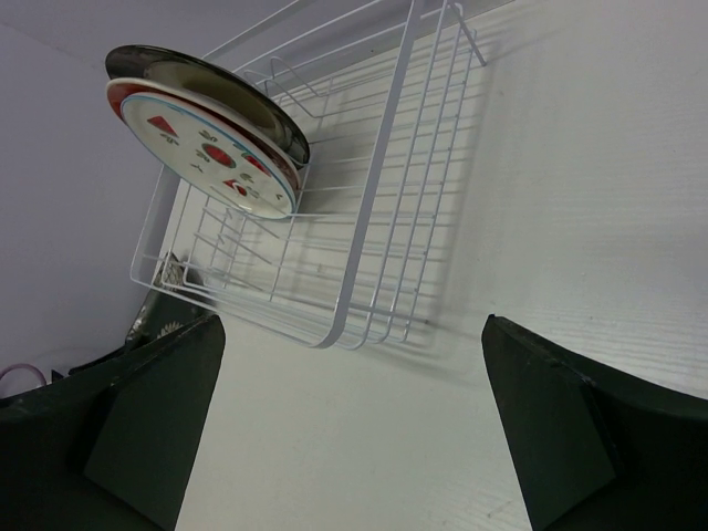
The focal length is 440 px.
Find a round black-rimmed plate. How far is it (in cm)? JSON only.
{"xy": [173, 69], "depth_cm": 37.9}
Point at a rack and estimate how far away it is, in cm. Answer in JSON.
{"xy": [396, 194], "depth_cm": 41.6}
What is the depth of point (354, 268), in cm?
27.0
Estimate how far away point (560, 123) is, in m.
0.314
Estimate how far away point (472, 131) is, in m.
0.370
